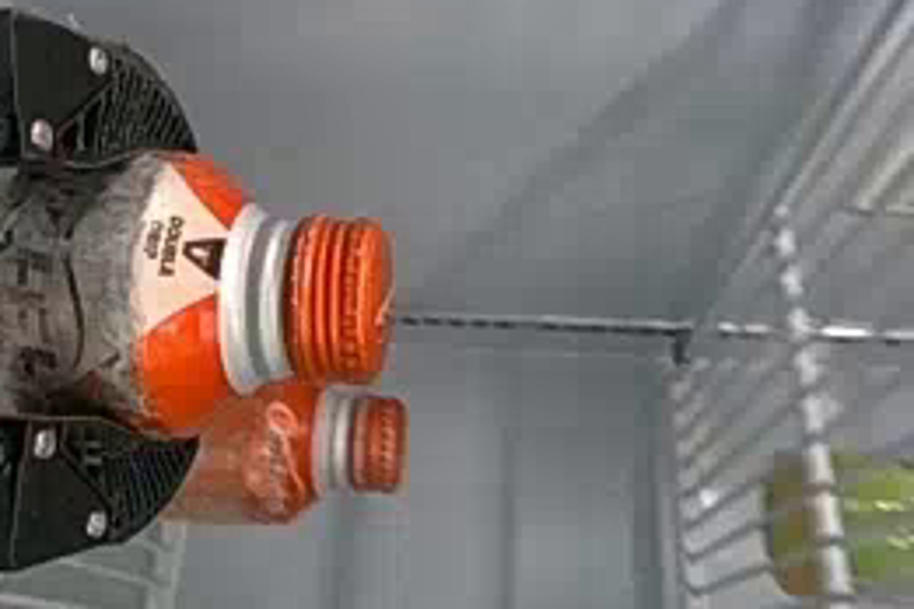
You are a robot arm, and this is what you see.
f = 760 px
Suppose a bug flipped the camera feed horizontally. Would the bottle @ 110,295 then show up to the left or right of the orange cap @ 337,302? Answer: right
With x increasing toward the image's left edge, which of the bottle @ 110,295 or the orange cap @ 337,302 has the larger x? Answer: the bottle
